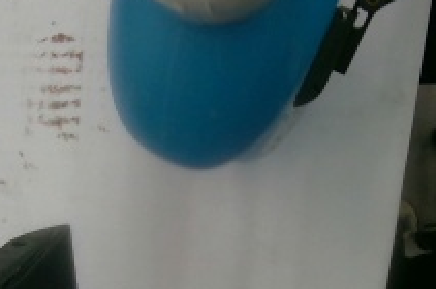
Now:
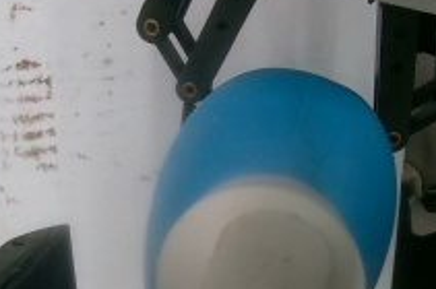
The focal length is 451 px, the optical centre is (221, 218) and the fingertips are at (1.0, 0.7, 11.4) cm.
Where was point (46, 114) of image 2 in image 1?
[73, 86]
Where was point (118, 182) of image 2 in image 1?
[133, 156]
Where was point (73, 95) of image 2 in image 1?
[101, 71]
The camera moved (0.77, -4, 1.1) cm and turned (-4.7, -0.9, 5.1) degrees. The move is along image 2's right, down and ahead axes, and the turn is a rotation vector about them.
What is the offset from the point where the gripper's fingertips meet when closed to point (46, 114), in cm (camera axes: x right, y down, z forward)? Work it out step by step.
In image 1: (73, 86)
Lens distortion: small
Without the rotation = (73, 86) rotated by (4.7, 0.9, -5.1) degrees = (64, 59)
Shift in y = 59 − 114 = -55 px
Pixels from centre = 59 − 218 = -159 px
Depth = (focal length × move down − pixels from centre × move ahead) ÷ shift = (451 × (-4) − (-159) × 1.1) ÷ (-55) = (-1804 − (-174.9)) ÷ (-55) = -1629.1 ÷ (-55) = 29.6 cm
Right of the camera = (x − centre x) × depth ÷ focal length = (46 − 221) × 29.6 ÷ 451 = -11.5 cm
Down from the camera = (y − centre y) × depth ÷ focal length = (114 − 218) × 29.6 ÷ 451 = -6.8 cm
Offset = (right, down, depth) − fingertips = (-11.5, -6.8, 29.6) − (1.0, 0.7, 11.4) = (-12.5, -7.5, 18.2) cm
Between the fingers? no
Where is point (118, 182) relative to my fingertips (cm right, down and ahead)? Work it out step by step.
In image 1: (133, 156)
Lens distortion: small
Without the rotation = (133, 156) rotated by (4.7, 0.9, -5.1) degrees = (132, 126)
Shift in y = 126 − 182 = -56 px
Pixels from centre = 126 − 218 = -92 px
Depth = (focal length × move down − pixels from centre × move ahead) ÷ shift = (451 × (-4) − (-92) × 1.1) ÷ (-56) = (-1804 − (-101.2)) ÷ (-56) = -1702.8 ÷ (-56) = 30.4 cm
Right of the camera = (x − centre x) × depth ÷ focal length = (118 − 221) × 30.4 ÷ 451 = -6.9 cm
Down from the camera = (y − centre y) × depth ÷ focal length = (182 − 218) × 30.4 ÷ 451 = -2.4 cm
Offset = (right, down, depth) − fingertips = (-6.9, -2.4, 30.4) − (1.0, 0.7, 11.4) = (-7.9, -3.1, 19.0) cm
Between the fingers? no
